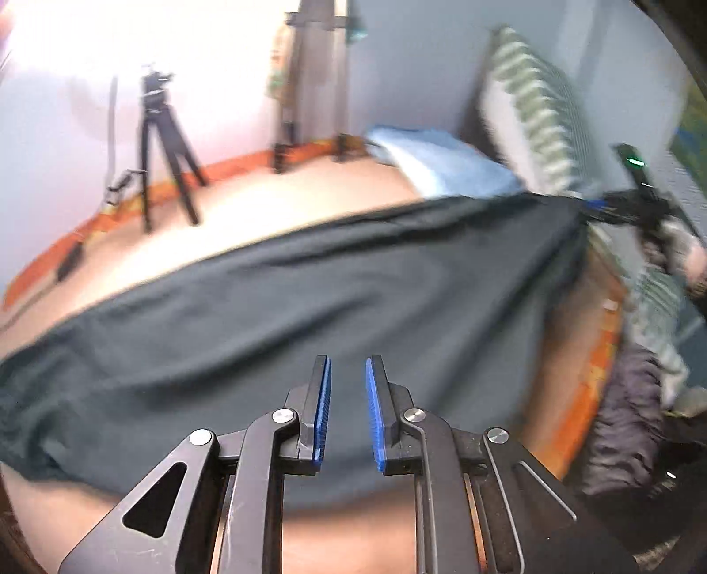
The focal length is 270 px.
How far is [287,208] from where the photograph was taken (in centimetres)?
33.5

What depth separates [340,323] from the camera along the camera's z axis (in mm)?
237

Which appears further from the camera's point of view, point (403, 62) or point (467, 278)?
point (403, 62)

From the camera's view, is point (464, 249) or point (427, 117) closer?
point (464, 249)

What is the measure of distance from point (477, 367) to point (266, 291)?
0.202m

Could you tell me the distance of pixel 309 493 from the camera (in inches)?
6.11

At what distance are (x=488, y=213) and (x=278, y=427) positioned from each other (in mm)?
372

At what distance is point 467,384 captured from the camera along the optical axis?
200 mm

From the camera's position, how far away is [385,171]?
0.426 meters

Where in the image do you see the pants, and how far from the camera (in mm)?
[283, 309], 238 mm

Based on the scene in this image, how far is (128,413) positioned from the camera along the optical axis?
0.158m

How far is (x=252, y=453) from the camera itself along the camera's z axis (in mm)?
58

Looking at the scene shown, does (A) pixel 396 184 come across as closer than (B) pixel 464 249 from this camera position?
No

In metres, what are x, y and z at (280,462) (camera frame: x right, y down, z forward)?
(-0.018, 0.045, 0.060)

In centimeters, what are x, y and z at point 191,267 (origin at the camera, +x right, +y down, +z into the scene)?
(-16.6, -2.8, 25.2)

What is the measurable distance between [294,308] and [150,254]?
0.203 meters

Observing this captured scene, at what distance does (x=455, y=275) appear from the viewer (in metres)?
0.280

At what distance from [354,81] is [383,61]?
0.082 meters
